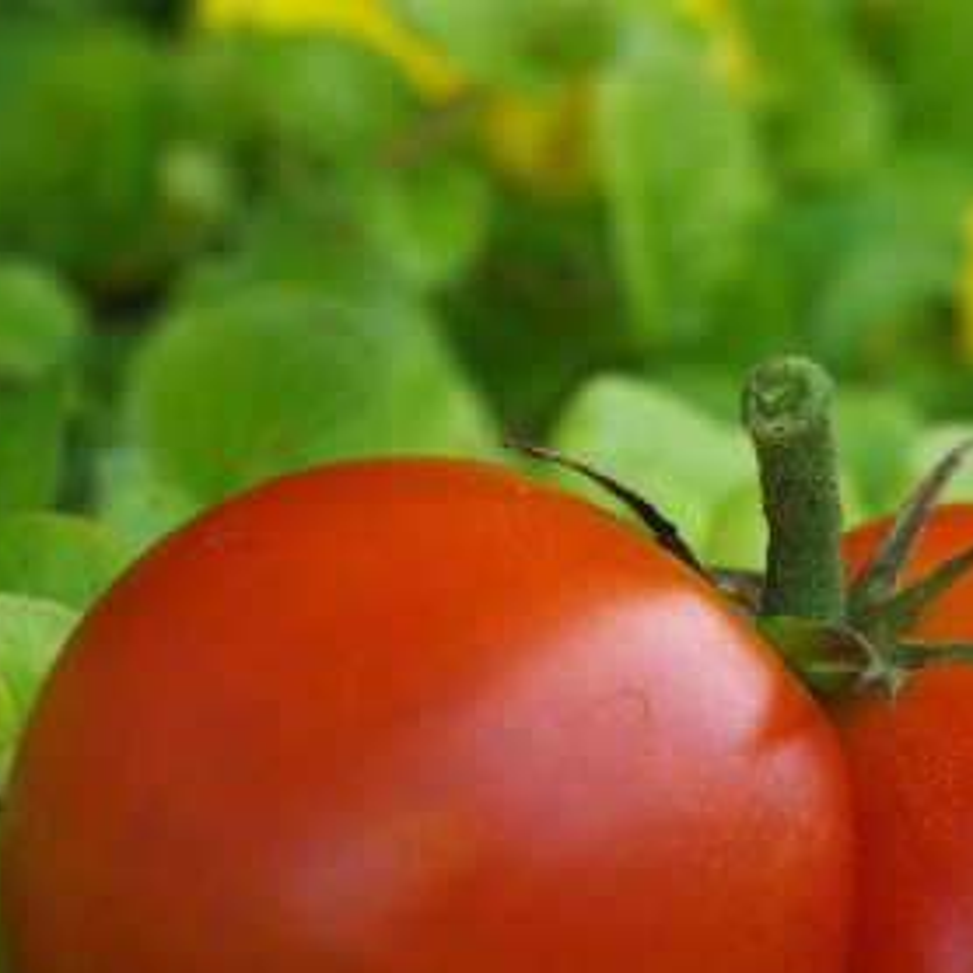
Question: Can you estimate how long the plant stem @ 796,488 is (centimeters)?
Answer: 1.3 centimeters

